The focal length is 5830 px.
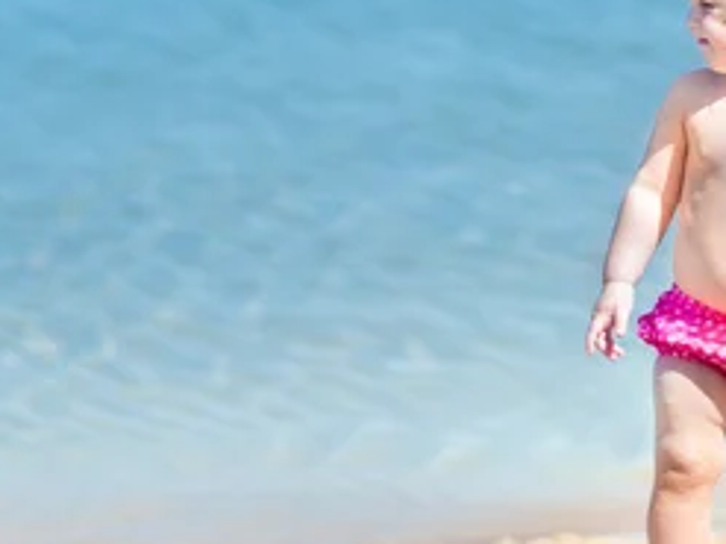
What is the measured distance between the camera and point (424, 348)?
1229cm

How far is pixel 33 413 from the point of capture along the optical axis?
1170cm

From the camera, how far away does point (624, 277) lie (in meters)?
7.90

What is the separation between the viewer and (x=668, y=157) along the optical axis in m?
8.08

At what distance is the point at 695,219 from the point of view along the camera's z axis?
805 centimetres

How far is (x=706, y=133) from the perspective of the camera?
8005mm

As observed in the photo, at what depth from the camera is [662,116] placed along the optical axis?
8.11 metres
